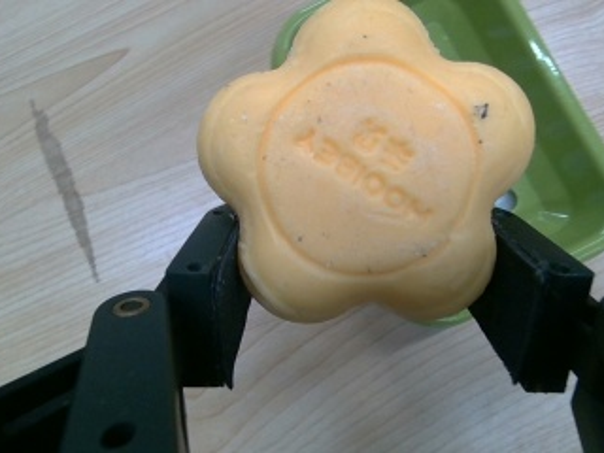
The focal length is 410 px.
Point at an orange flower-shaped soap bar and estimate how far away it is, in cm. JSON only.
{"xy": [367, 142], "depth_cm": 6.8}
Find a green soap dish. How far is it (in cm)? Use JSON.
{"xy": [569, 195], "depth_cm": 15.5}
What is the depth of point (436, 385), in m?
0.171
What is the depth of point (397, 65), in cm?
6.7
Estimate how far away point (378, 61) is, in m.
0.067
